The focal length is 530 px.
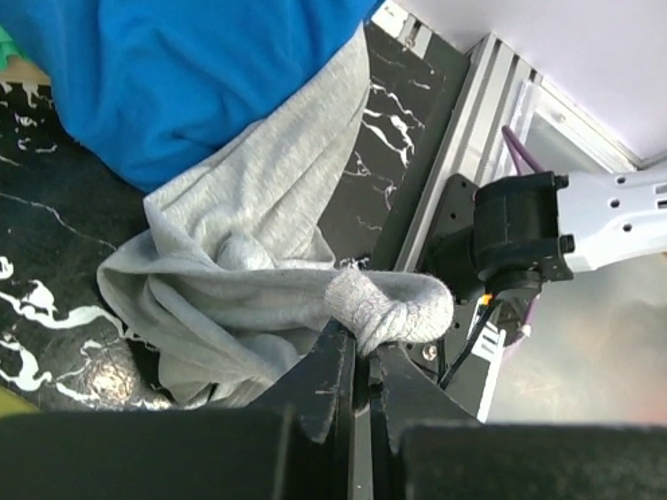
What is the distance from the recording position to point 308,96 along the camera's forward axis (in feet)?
1.296

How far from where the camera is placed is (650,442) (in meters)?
0.032

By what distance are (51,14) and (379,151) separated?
296 millimetres

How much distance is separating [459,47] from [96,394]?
1.823 ft

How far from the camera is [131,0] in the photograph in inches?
13.06

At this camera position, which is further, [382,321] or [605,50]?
[605,50]

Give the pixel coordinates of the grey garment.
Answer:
[250, 266]

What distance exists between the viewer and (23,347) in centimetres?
34.5

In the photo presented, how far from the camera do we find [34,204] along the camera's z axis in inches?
14.59

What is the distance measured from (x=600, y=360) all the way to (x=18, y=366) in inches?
21.35

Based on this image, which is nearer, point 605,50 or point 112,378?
point 112,378

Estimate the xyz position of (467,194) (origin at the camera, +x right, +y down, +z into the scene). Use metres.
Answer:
(0.136, -0.057, 0.526)

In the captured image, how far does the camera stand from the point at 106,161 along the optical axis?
0.388 meters

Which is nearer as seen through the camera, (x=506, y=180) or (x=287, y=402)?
(x=287, y=402)

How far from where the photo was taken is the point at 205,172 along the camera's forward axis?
1.269ft

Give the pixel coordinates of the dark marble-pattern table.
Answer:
(10,238)

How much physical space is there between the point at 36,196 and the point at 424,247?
31.2 centimetres

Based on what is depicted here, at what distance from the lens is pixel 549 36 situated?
0.602 metres

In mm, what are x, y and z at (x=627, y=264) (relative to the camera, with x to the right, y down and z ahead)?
(365, 17, 622)
